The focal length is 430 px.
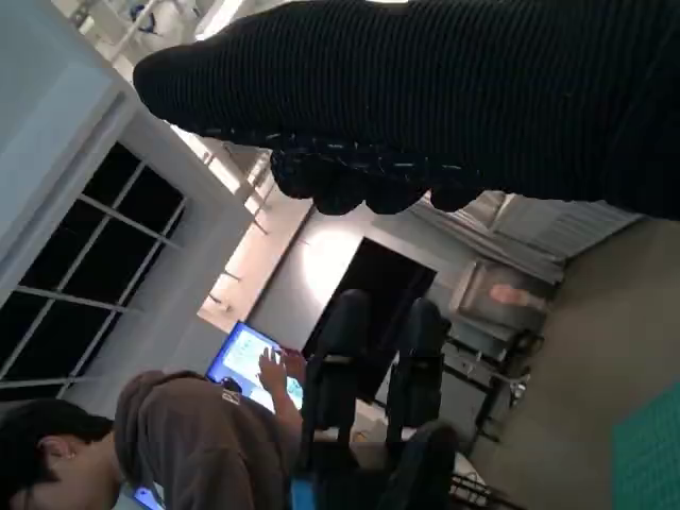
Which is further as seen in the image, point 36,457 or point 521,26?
point 36,457

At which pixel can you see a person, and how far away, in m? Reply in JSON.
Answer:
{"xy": [160, 447], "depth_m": 0.627}

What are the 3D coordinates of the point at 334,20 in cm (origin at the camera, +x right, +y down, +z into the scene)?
(-0.1, -3.9, 7.2)

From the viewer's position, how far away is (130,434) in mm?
664

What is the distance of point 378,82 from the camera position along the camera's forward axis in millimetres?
71

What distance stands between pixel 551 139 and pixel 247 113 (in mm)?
53

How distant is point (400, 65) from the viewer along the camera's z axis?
0.07 metres

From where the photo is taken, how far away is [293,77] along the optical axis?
0.07m

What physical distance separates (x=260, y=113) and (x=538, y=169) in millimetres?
49

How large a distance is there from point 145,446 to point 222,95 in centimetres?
70.6

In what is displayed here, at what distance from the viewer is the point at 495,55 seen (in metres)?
0.06

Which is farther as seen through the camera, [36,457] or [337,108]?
[36,457]

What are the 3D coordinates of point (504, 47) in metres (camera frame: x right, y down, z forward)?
(0.025, -0.031, 0.064)

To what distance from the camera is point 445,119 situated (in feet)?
0.23

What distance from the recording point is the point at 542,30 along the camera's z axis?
62mm

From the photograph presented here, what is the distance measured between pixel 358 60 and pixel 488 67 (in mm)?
21

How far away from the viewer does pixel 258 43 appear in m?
0.08
